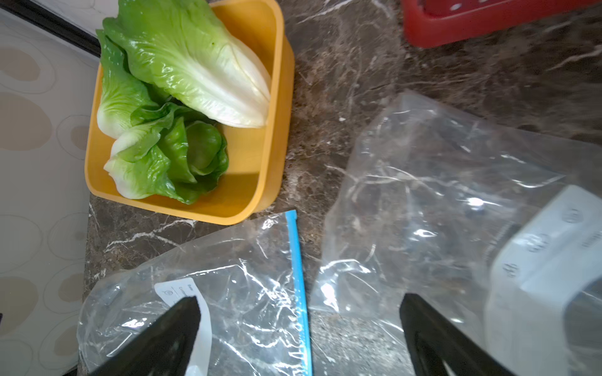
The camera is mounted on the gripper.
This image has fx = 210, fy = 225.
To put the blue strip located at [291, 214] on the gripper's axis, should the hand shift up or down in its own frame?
down

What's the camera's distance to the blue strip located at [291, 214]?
about 27.6 centimetres

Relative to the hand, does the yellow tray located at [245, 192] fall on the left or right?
left

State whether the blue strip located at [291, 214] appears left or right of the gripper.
left

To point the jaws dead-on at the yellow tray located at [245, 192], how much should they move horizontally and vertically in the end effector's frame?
8.0 centimetres to the left, 5.5 centimetres down

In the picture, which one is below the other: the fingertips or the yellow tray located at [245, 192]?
the fingertips

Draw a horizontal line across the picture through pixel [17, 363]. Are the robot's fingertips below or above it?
above

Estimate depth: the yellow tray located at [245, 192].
about 30.3 centimetres

